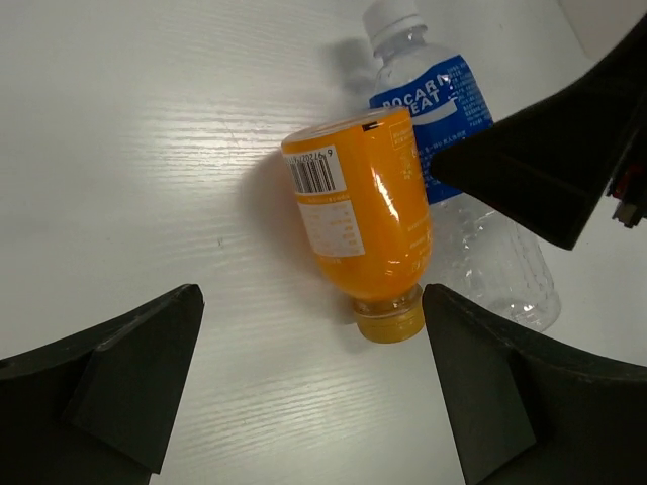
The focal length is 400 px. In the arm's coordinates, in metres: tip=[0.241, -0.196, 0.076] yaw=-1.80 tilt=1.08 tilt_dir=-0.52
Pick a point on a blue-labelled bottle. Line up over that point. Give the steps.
Blue-labelled bottle: pixel (486, 257)
Where the gripper would land: (253, 292)
Offset right in the image ≈ 0.137 m
Offset up in the image ≈ 0.021 m
Image right, in the arm's axes = (cos(yaw), sin(yaw)) = (cos(-1.80), sin(-1.80)) = (-0.227, -0.974)
Image up, in the arm's axes = (-sin(yaw), cos(yaw)) = (0.974, -0.227)
Move = offset right × image right + offset up × image up = 0.137 × (-0.227, -0.974) + 0.021 × (0.974, -0.227) = (-0.011, -0.138) m
Target = tip + move = (0.241, -0.196) + (-0.011, -0.138) = (0.230, -0.334) m
Length of the move = √((-0.011)² + (-0.138)²) = 0.138 m
Lined up before the move (within 0.02 m)? 0.138 ≥ 0.02, so no
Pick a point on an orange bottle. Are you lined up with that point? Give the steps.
Orange bottle: pixel (354, 167)
Where the gripper would land: (253, 292)
Offset right in the image ≈ 0.023 m
Offset up in the image ≈ 0.053 m
Image right, in the arm's axes = (cos(yaw), sin(yaw)) = (cos(-1.80), sin(-1.80)) = (-0.227, -0.974)
Image up, in the arm's axes = (-sin(yaw), cos(yaw)) = (0.974, -0.227)
Move = offset right × image right + offset up × image up = 0.023 × (-0.227, -0.974) + 0.053 × (0.974, -0.227) = (0.046, -0.034) m
Target = tip + move = (0.241, -0.196) + (0.046, -0.034) = (0.287, -0.230) m
Length of the move = √(0.046² + (-0.034)²) = 0.057 m
Lined up (within 0.02 m)? 0.057 ≥ 0.02, so no
